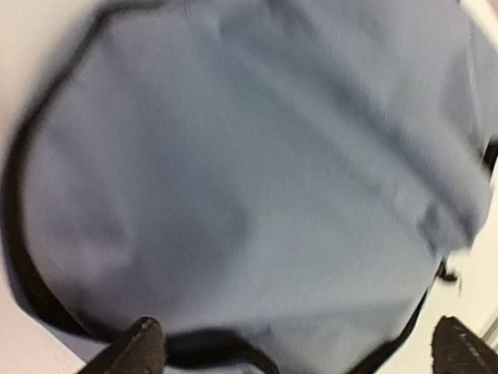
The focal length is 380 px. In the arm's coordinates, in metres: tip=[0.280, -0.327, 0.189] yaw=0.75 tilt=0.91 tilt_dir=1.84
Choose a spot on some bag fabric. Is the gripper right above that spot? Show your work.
Bag fabric: at (158, 185)
Going straight down, the gripper lands at: (198, 301)
Gap right in the image ~ -0.024 m
Gap up in the image ~ 0.061 m
Image right, in the arm's axes = (cos(yaw), sin(yaw)) = (cos(0.75), sin(0.75)) = (0.732, 0.682)
Image up, in the arm's axes = (-sin(yaw), cos(yaw)) = (-0.682, 0.732)
Move = gap right * image right + gap up * image up = -0.024 * (0.732, 0.682) + 0.061 * (-0.682, 0.732) = (-0.059, 0.028) m
Goal = tip + move = (0.280, -0.327) + (-0.059, 0.028) = (0.221, -0.299) m
Length of the move = sqrt((-0.059)**2 + 0.028**2) = 0.065 m
Lined up (within 0.02 m)? 0.065 >= 0.02, so no
